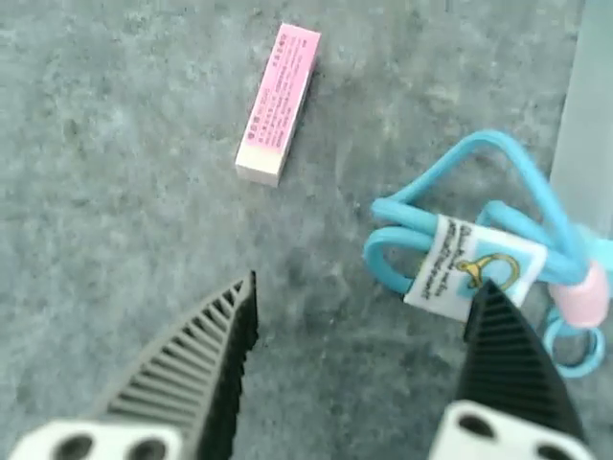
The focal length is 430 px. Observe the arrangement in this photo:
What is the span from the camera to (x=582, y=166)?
0.520 ft

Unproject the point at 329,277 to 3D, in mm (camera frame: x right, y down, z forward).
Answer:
(9, 16, 149)

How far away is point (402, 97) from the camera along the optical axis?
164 millimetres

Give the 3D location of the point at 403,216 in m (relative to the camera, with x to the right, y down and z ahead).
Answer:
(0.030, -0.005, 0.130)

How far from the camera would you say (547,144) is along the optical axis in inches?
6.33

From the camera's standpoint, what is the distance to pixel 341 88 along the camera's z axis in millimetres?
164

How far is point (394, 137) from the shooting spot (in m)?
0.160

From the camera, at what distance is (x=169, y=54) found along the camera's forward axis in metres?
0.167

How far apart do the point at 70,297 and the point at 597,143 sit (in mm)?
196

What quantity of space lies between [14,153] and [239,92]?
0.085 meters

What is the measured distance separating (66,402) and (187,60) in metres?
0.128

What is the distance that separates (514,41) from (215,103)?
0.119 m

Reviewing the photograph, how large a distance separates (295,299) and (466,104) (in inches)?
3.83

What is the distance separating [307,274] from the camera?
149 millimetres

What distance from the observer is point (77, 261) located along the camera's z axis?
150mm

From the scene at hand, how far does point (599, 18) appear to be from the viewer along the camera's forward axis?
17.1 cm

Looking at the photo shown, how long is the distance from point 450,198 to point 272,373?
0.088m

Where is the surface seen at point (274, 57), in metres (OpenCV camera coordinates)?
(-0.011, -0.061, 0.151)
